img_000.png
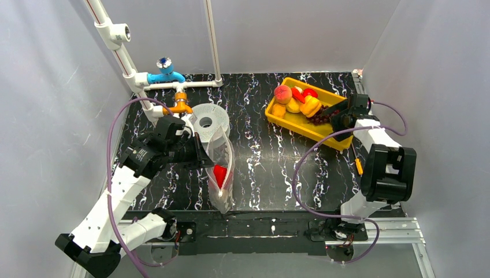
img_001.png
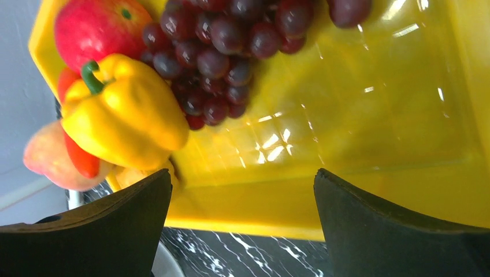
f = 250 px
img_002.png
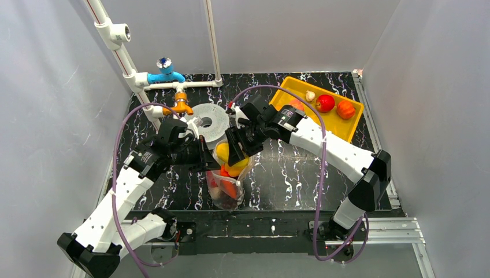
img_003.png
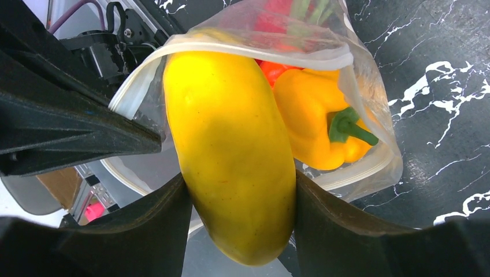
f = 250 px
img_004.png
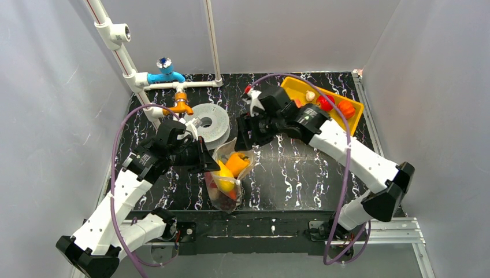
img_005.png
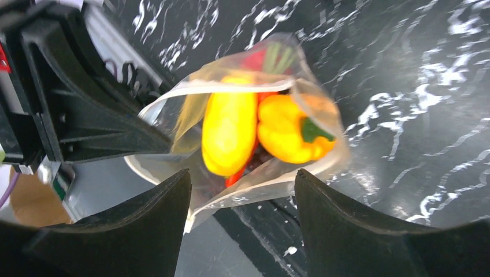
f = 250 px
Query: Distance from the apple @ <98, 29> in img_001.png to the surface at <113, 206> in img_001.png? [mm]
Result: Roughly 160 millimetres
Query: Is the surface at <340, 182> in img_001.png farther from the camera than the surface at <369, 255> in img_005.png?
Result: Yep
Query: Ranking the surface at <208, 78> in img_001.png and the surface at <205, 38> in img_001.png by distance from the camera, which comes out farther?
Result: The surface at <208, 78> in img_001.png
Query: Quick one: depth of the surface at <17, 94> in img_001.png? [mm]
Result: Roughly 425 millimetres
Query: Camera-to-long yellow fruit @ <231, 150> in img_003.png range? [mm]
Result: Roughly 103 millimetres
